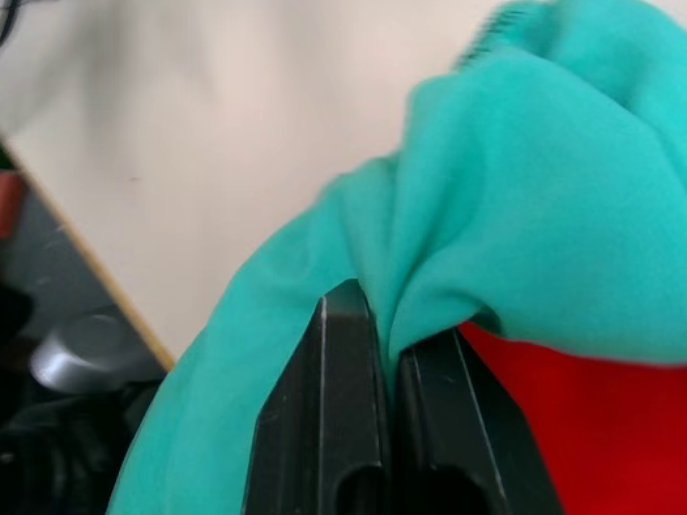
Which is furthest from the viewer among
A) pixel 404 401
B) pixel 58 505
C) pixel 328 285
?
pixel 58 505

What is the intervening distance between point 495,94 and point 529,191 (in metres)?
0.022

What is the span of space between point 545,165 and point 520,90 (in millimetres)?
18

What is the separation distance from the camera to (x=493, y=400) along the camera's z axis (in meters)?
0.065

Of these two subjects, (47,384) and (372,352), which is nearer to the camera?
(372,352)

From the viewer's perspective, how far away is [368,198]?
0.098 metres

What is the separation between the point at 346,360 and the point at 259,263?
7.4 cm

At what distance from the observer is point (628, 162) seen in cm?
7.0

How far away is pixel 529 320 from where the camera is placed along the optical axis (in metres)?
0.071

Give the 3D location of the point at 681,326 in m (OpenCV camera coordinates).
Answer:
(0.043, 0.009, 0.065)

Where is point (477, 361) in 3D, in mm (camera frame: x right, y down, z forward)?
(18, 14, 68)

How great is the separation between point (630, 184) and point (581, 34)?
0.055 m

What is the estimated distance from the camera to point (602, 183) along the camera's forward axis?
0.224ft

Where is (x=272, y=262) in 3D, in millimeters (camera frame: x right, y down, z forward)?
(-19, 1, 133)

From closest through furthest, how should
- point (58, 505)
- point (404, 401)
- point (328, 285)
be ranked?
point (404, 401)
point (328, 285)
point (58, 505)

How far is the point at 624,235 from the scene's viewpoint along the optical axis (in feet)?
0.214

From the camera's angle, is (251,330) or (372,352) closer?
(372,352)

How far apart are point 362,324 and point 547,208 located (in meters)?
0.031

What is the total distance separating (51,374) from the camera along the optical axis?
18.29 inches

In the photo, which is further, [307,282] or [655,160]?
[307,282]

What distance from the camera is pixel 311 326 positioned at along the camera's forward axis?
7.4cm

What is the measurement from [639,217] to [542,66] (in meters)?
0.038

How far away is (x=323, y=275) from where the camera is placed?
0.109 metres
